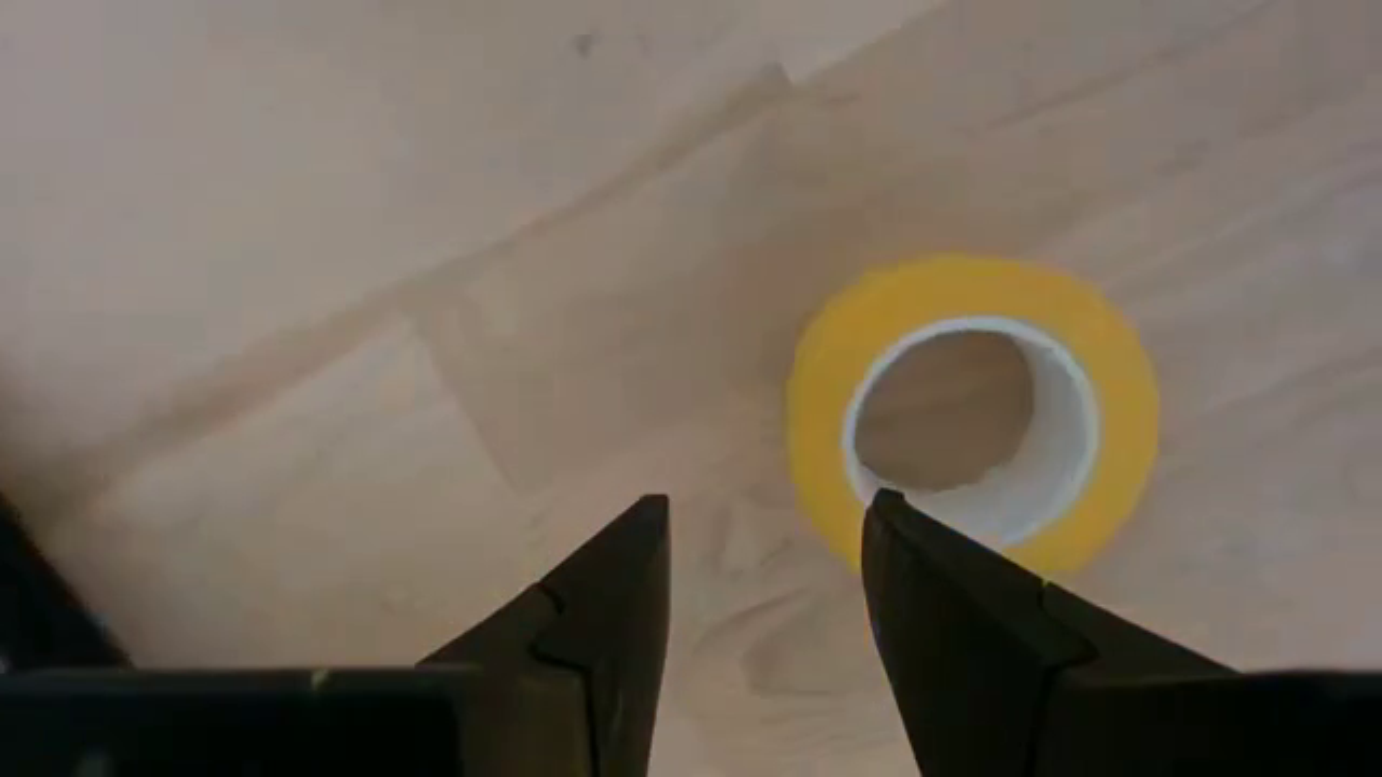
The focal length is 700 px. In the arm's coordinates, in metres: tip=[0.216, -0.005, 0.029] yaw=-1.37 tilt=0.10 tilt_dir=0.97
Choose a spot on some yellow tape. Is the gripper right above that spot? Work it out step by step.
Yellow tape: at (974, 411)
Where the gripper would land: (757, 425)
Gap right in the picture ≈ 0.046 m
Gap up in the picture ≈ 0.004 m
Picture right, in the arm's axes = (cos(yaw), sin(yaw)) = (cos(-1.37), sin(-1.37)) = (0.199, -0.980)
Picture up, in the arm's axes = (-sin(yaw), cos(yaw)) = (0.980, 0.199)
Move = gap right * picture right + gap up * picture up = 0.046 * (0.199, -0.980) + 0.004 * (0.980, 0.199) = (0.013, -0.044) m
New position = tip + move = (0.216, -0.005) + (0.013, -0.044) = (0.229, -0.049) m
Distance to move = sqrt(0.013^2 + (-0.044)^2) = 0.046 m
Lined up (within 0.02 m)? 0.046 >= 0.02, so no
